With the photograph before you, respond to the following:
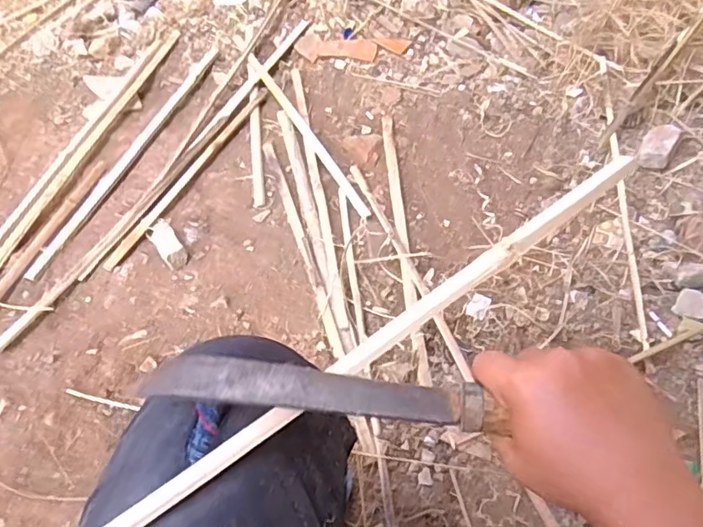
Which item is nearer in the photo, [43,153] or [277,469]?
[277,469]

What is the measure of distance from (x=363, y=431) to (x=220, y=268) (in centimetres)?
42.1

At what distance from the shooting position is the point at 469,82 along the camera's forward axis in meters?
1.343

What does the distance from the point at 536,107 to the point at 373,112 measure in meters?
0.378

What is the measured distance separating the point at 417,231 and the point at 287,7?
0.865 metres

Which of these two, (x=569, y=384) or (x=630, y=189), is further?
(x=630, y=189)

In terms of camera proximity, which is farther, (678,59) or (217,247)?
(678,59)

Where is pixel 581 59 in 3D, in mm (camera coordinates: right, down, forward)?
(550, -487, 1316)

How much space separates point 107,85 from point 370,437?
113.4 cm

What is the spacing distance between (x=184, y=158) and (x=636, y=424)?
1127 mm

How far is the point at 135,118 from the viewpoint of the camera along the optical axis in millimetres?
1360

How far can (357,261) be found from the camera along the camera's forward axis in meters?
1.025

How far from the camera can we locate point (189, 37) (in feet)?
5.067

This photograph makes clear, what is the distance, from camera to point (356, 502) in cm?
76.7

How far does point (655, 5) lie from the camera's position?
130.4 centimetres

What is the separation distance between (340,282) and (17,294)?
590 millimetres

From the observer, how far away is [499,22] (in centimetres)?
144.5

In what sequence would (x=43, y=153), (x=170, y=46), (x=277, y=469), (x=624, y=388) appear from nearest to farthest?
(x=624, y=388) → (x=277, y=469) → (x=43, y=153) → (x=170, y=46)

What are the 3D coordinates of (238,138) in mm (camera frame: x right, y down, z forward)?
(-256, -282, 1290)

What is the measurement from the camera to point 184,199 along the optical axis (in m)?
1.179

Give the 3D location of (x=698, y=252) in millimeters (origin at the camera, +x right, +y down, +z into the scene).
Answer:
(623, -20, 979)

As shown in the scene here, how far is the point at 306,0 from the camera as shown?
1.575 metres

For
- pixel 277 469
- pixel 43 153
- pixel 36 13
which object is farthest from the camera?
pixel 36 13
